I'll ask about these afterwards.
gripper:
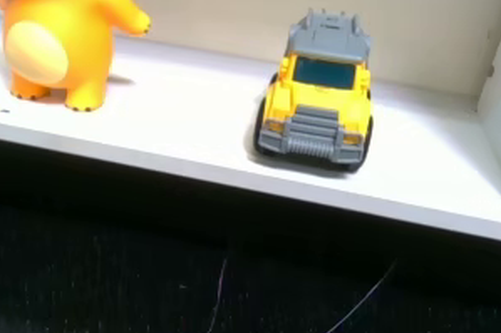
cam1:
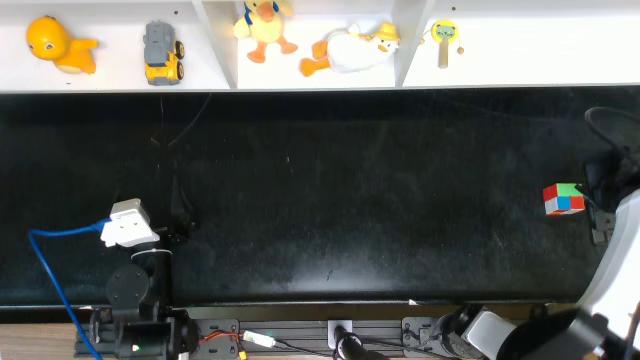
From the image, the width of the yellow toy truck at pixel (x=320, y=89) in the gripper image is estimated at 5.2 cm.
